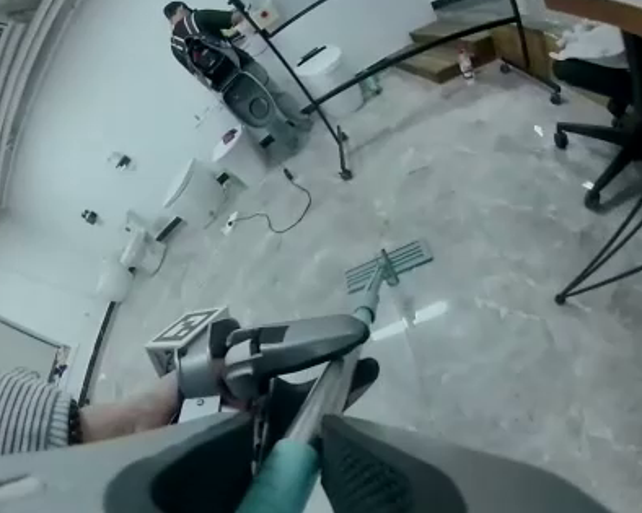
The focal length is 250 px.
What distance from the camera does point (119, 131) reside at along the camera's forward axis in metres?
2.126

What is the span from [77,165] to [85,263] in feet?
5.580

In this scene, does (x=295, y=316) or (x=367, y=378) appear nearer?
(x=367, y=378)

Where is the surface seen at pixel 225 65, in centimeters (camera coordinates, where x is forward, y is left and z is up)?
(162.6, 68.3, 151.8)

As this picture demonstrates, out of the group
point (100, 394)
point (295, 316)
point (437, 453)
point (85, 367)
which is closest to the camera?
point (437, 453)

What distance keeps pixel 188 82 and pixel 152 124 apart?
0.609 meters

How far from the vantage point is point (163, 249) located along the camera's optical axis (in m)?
2.849

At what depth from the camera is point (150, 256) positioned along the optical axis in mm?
2648

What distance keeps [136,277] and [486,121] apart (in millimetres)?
4247

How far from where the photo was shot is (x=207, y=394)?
13.8 cm

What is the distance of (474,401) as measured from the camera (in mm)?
566

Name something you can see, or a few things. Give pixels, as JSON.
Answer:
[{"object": "black office chair", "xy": [628, 105]}]

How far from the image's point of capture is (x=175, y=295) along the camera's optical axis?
198.1cm

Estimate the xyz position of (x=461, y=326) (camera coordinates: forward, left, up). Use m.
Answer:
(0.708, -0.443, -0.205)

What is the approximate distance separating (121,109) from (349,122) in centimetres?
239.2

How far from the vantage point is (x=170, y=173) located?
2.588 meters

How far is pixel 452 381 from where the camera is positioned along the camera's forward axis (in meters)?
0.629

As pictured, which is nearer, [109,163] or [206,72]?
[206,72]
